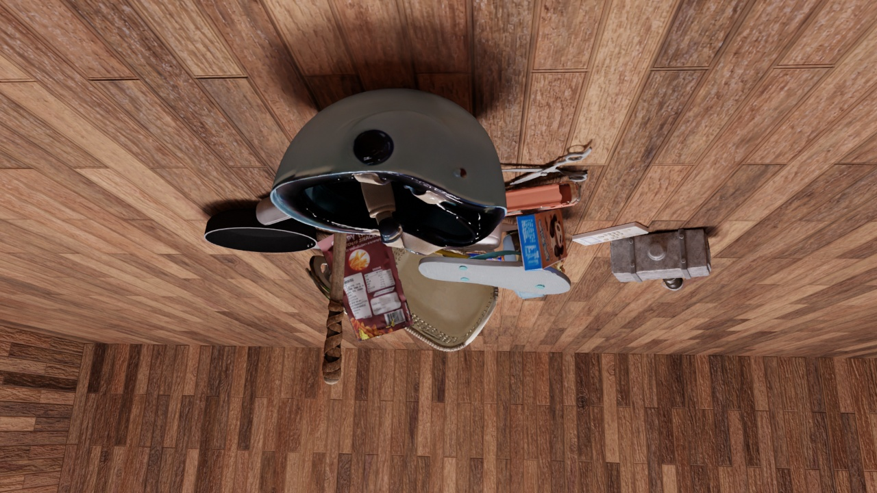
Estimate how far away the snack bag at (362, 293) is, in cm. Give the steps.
Opposite edges: (350, 234), (388, 333)
Real span across the line of sight ≈ 19.3 cm
Apparent span = √((388 − 350)² + (333 − 234)²) = 106 px
Focal length ≈ 630 px
Depth = focal length × real span ÷ apparent span = 630 × 19.3 ÷ 106 = 114.7 cm
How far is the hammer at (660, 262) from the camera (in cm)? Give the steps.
Opposite edges: (610, 266), (710, 255)
Real span across the line of sight ≈ 20.8 cm
Apparent span = √((710 − 610)² + (266 − 255)²) = 101 px
Depth = focal length × real span ÷ apparent span = 630 × 20.8 ÷ 101 = 129.7 cm
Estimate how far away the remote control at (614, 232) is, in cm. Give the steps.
Opposite edges: (573, 241), (646, 226)
Real span across the line of sight ≈ 14.2 cm
Apparent span = √((646 − 573)² + (241 − 226)²) = 75 px
Depth = focal length × real span ÷ apparent span = 630 × 14.2 ÷ 75 = 119.3 cm
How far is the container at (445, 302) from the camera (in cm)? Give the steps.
Opposite edges: (393, 251), (497, 297)
Real span across the line of sight ≈ 22.3 cm
Apparent span = √((497 − 393)² + (297 − 251)²) = 114 px
Depth = focal length × real span ÷ apparent span = 630 × 22.3 ÷ 114 = 123.2 cm
